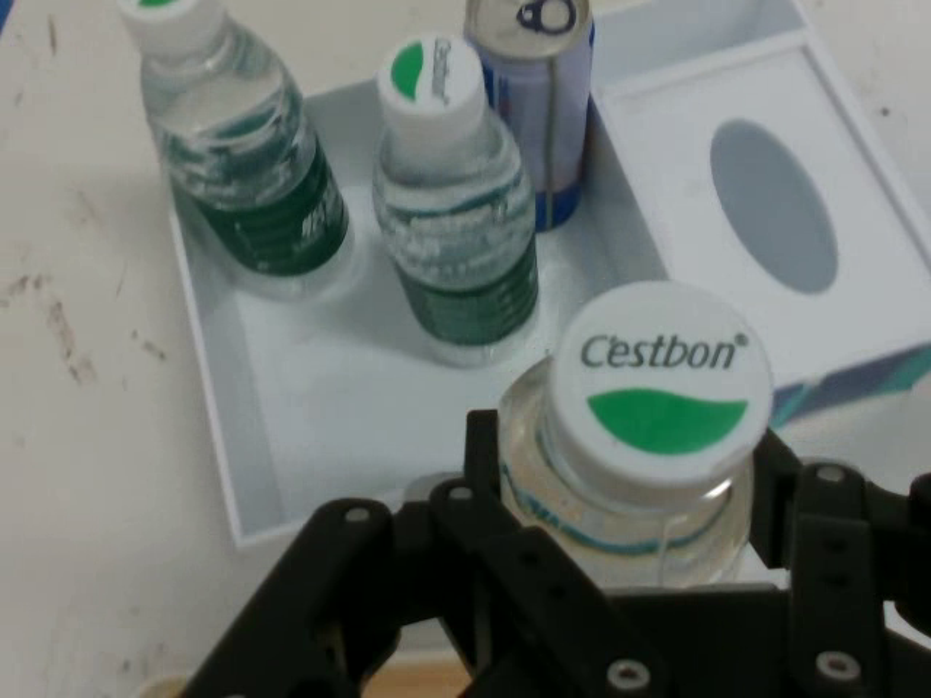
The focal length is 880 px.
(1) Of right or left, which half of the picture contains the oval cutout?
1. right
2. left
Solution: 1.
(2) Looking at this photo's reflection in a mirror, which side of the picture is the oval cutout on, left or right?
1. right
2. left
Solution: 2.
